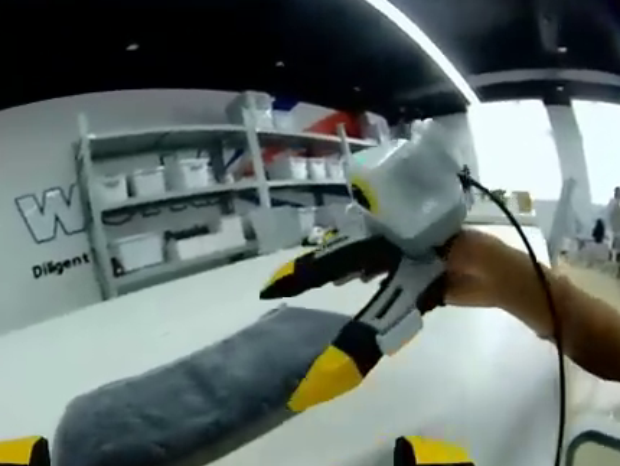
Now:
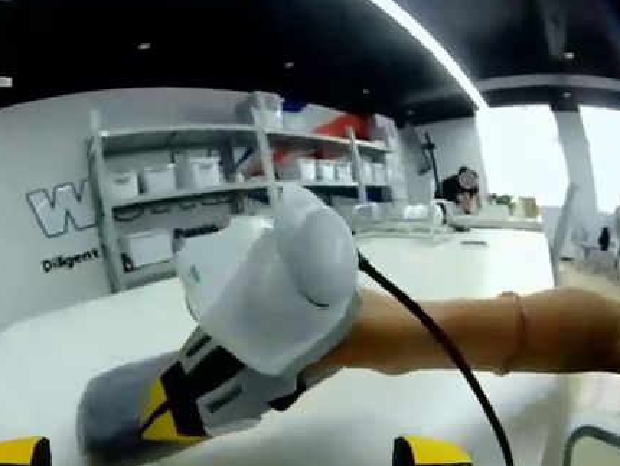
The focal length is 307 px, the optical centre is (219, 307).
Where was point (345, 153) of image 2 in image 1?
[335, 151]
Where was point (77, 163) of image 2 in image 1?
[65, 168]
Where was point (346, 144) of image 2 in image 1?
[337, 142]
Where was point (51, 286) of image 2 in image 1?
[40, 293]
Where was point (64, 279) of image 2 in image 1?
[53, 285]
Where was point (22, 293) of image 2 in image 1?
[13, 300]
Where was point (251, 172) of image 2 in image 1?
[241, 172]
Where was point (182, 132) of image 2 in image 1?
[172, 133]
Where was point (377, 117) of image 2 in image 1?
[368, 115]
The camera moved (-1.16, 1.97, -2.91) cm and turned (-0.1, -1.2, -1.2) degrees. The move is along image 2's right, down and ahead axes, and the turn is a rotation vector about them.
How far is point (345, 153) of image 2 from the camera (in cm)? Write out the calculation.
In image 1: (335, 151)
Lens distortion: too large to triangulate
Depth by eye ≈ 386.7 cm
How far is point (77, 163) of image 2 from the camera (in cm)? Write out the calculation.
In image 1: (65, 168)
Lens distortion: too large to triangulate
Depth by eye ≈ 237.4 cm
